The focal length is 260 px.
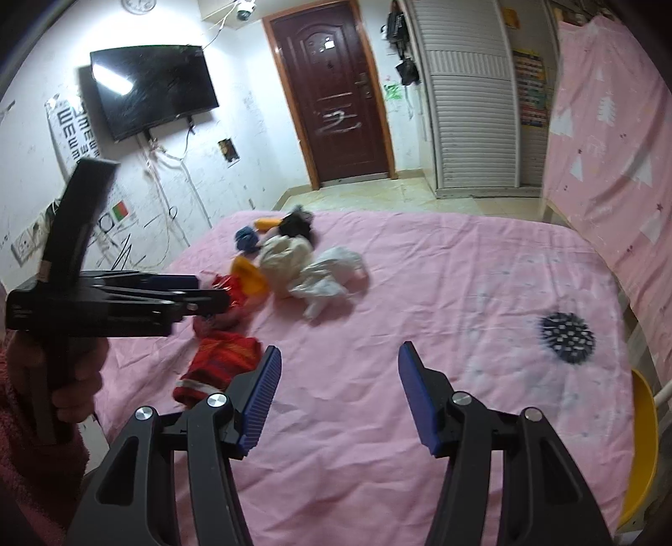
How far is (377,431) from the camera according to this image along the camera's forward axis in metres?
0.128

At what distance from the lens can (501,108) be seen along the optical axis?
1.299 metres

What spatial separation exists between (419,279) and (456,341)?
0.071 metres

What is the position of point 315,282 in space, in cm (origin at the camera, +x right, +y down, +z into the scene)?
(-1.9, -0.4, 21.7)

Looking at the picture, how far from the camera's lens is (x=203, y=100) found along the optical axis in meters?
1.162

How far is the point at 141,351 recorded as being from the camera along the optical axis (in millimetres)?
222

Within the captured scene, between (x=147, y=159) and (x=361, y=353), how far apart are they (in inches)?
54.87

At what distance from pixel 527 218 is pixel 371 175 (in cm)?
159.5

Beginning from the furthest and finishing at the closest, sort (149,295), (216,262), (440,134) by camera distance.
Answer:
(440,134) → (216,262) → (149,295)

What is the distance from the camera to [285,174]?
2.552 metres

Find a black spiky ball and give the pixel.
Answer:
(567, 332)

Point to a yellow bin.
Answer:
(641, 445)

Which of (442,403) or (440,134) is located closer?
(442,403)

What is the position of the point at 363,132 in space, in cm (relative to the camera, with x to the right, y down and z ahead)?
(25.7, -150.5, 219.6)

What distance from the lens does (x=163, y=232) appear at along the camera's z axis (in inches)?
42.17

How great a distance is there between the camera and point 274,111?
2.060 m

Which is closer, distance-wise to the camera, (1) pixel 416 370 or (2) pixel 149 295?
(1) pixel 416 370

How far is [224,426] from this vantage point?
6.7cm

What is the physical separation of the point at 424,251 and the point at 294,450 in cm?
20.6
